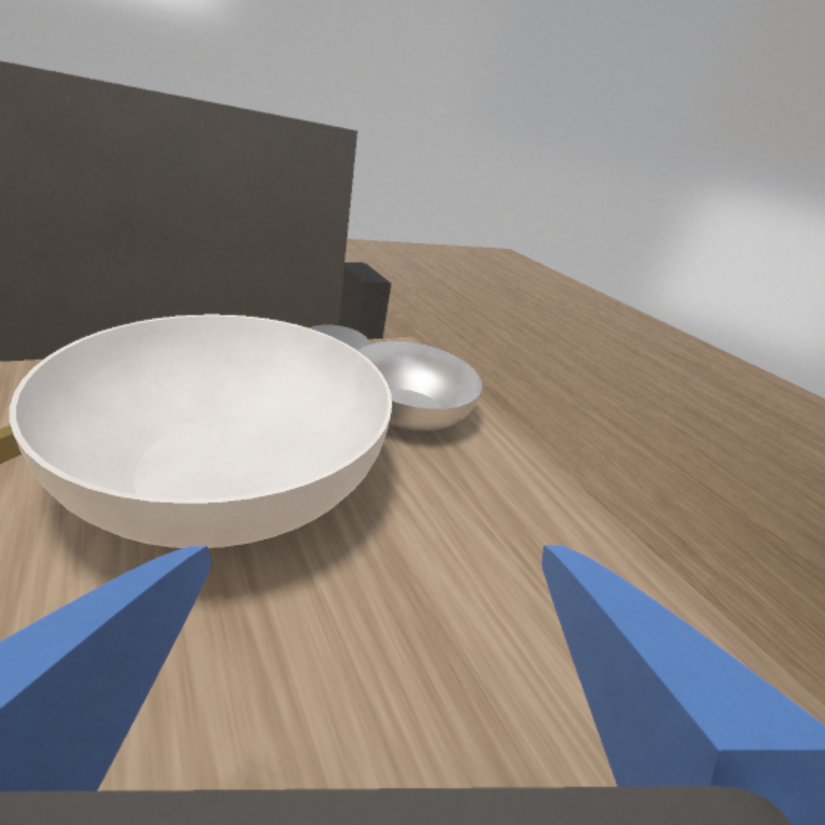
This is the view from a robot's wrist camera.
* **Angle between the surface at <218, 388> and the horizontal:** 42 degrees
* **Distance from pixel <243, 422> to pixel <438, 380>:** 8.6 inches
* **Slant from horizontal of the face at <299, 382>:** 53 degrees
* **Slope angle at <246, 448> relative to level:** 0 degrees
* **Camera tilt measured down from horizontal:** 33 degrees
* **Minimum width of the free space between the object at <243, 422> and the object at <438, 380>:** 0.4 inches
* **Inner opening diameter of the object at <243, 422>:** 9.0 inches
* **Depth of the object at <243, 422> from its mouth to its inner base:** 3.0 inches
